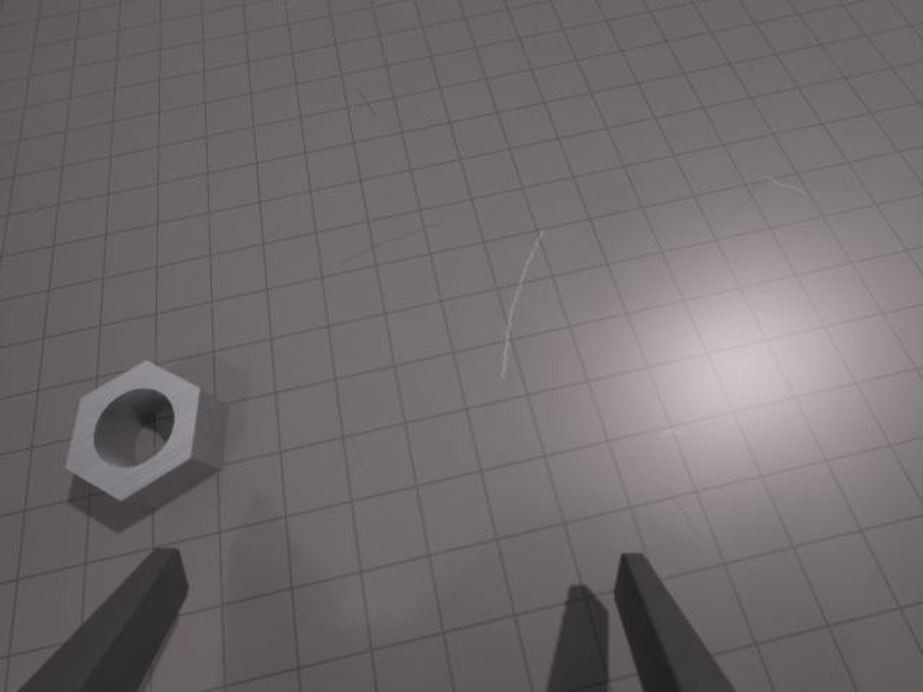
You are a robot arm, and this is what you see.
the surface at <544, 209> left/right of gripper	Right.
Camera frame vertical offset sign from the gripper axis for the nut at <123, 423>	Up.
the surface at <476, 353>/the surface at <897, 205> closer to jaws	The surface at <476, 353>.
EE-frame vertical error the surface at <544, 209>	Up: 6 cm.
